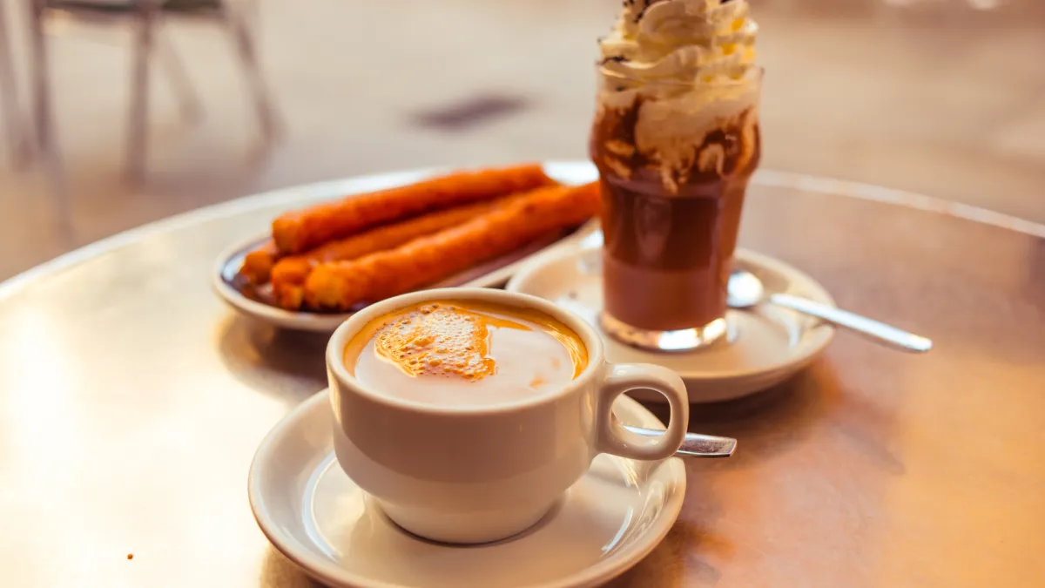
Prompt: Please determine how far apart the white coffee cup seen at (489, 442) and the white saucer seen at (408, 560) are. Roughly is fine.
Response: approx 5 centimetres

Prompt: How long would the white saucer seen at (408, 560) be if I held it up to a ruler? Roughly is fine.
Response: It's about 14 centimetres long.

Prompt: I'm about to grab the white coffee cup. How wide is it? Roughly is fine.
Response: Just about 8 centimetres.

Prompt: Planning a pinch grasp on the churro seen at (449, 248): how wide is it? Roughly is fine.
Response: That'd be about 2 centimetres.

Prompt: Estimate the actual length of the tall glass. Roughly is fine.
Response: 11 centimetres.

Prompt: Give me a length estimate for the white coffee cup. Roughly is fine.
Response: I make the white coffee cup about 12 centimetres.

